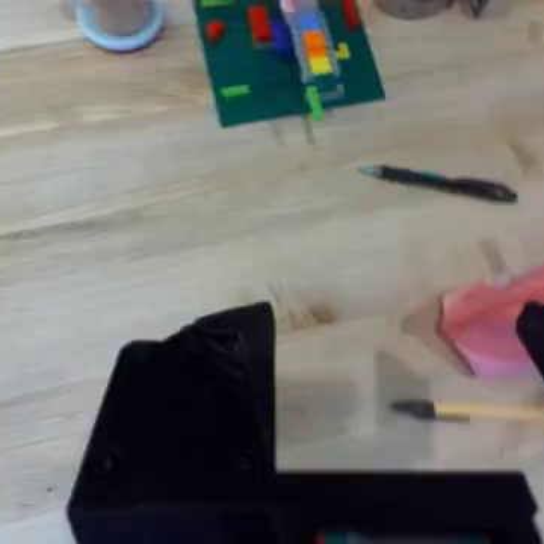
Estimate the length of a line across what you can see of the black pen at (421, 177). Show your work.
Physical size ≈ 14.3 cm
Endpoints: (362, 166), (516, 196)
Apparent size = √((516 − 362)² + (196 − 166)²) = 157 px
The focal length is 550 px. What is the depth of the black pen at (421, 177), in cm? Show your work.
Distance = focal length × physical size / apparent size = 550 × 14.3 / 157 = 50.1 cm
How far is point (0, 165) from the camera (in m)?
0.486
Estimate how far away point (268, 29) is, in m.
0.516
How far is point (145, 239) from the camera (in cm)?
47.7
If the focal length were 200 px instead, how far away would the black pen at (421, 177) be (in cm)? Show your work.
Distance = focal length × physical size / apparent size = 200 × 14.3 / 157 = 18.2 cm
